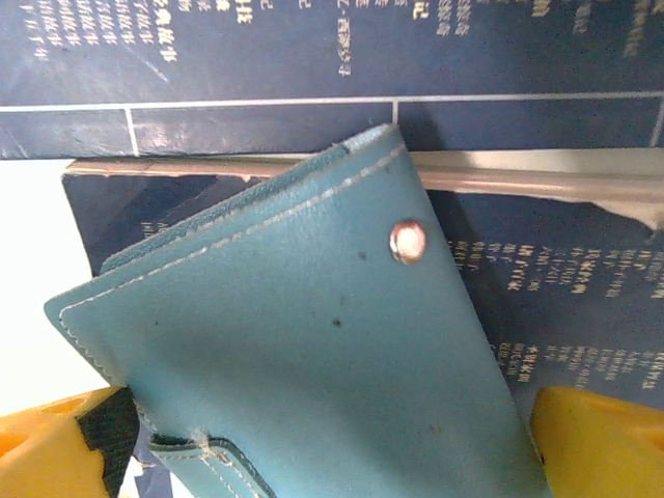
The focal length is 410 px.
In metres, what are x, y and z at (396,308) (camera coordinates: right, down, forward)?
(0.011, 0.009, 0.070)

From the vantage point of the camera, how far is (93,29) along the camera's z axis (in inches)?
2.97

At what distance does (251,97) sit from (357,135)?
0.022 meters

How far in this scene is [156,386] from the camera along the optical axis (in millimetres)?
84

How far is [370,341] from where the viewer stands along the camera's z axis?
0.238 ft

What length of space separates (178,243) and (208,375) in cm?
2.7

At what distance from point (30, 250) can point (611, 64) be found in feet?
0.415

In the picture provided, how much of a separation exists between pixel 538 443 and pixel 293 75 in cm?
9.5

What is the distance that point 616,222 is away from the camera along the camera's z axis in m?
0.080

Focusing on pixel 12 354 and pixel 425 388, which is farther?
pixel 12 354

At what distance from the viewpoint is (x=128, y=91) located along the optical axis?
8.0 cm

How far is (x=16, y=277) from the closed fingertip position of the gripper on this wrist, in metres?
0.082

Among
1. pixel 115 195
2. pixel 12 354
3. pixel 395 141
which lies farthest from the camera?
pixel 12 354

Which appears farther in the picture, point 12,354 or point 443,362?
point 12,354

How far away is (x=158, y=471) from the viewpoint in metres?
0.119

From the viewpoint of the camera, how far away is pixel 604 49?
2.79 inches

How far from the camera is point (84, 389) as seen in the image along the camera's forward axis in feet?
0.365

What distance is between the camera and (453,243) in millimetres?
83

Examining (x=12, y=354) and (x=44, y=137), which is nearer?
(x=44, y=137)

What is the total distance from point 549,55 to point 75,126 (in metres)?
0.092

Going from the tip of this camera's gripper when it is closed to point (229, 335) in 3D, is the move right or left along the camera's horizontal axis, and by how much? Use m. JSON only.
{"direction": "left", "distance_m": 0.019}

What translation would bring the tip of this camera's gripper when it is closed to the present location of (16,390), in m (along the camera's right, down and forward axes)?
(-0.088, 0.003, 0.018)

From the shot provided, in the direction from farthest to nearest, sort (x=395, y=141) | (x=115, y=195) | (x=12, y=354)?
(x=12, y=354)
(x=115, y=195)
(x=395, y=141)

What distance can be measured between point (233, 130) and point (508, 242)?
0.195ft

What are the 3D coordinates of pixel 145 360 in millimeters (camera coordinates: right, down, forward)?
(-37, 21, 81)

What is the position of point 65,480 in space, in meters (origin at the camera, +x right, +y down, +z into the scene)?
(-0.046, 0.040, 0.070)
